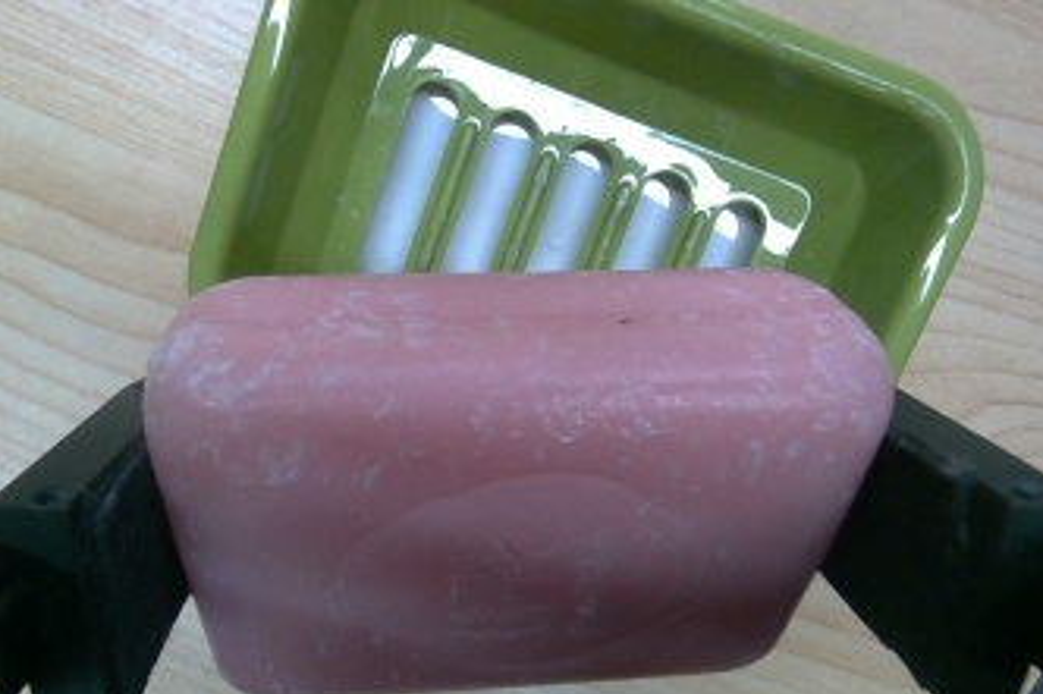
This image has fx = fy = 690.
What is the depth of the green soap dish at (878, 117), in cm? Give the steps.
Physical span ≈ 12.9 cm
Opposite edges: (231, 120), (977, 203)
Span in pixels = √((977 − 231)² + (203 − 120)²) = 751 px
Distance = focal length × physical span / span in pixels = 690 × 12.9 / 751 = 11.9 cm
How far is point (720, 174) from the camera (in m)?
0.141
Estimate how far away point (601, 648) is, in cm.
7.7
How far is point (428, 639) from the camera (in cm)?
7.5
